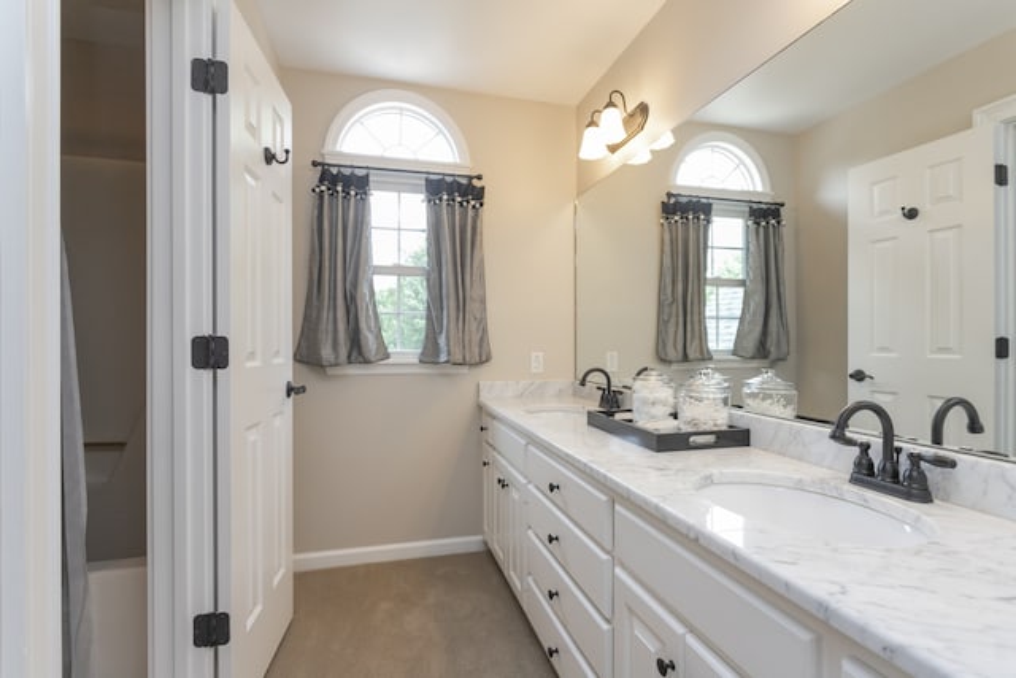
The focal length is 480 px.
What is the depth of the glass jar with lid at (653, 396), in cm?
176.8
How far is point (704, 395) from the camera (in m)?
1.62
